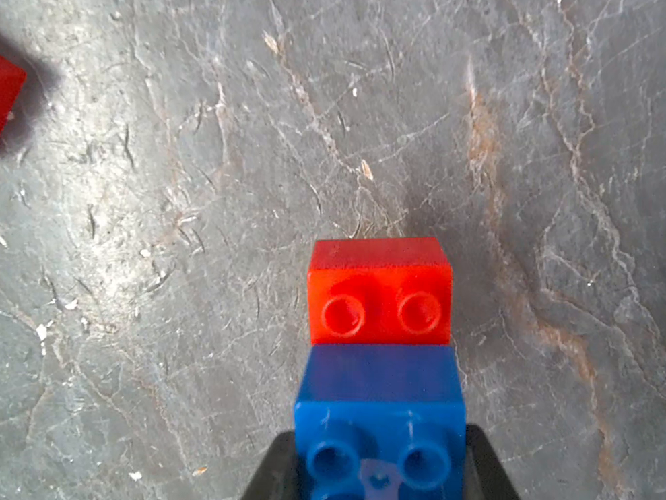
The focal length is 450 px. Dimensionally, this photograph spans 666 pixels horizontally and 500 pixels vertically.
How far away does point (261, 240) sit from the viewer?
0.16 m

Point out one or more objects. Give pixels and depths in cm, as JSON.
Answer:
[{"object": "blue brick", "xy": [378, 471], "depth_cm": 8.6}]

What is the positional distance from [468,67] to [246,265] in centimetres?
9.6

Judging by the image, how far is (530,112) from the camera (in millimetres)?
138

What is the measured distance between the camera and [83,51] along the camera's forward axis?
0.462ft

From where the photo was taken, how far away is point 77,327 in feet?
0.56

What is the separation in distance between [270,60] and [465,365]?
122 millimetres

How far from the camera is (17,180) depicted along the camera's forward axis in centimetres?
15.6

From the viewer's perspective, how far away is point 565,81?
0.14 m

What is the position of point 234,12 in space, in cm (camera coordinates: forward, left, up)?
(13.4, 2.9, 6.7)

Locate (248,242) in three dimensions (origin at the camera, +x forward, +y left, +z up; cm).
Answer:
(15.8, 2.8, 0.3)

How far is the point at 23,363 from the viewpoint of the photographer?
17.8 cm

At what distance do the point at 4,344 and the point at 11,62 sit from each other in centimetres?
9.2

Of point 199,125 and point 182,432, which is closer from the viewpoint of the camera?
point 199,125

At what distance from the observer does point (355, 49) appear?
5.33 inches

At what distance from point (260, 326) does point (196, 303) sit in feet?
0.08

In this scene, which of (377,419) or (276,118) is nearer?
(377,419)

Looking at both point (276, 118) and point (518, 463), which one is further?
point (518, 463)
